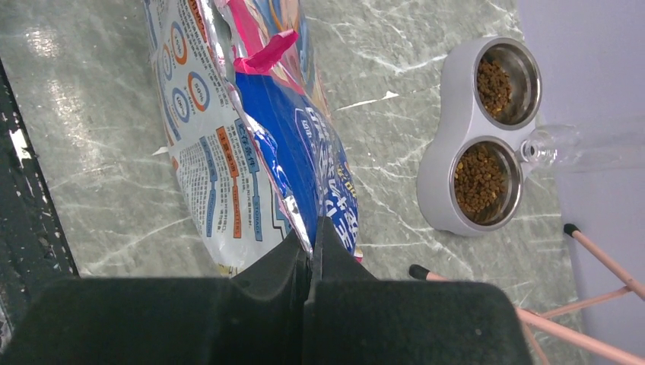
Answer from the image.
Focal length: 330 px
[request] How far does the light-grey double-bowl feeder at <436, 179> sit to either side of the jaws, in m?
[reply] 0.154m right.
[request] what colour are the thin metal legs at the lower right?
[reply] pinkish, with black tips
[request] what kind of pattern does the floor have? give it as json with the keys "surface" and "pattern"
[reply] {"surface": "floor", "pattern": "marble-like veins"}
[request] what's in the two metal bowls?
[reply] brown kibble
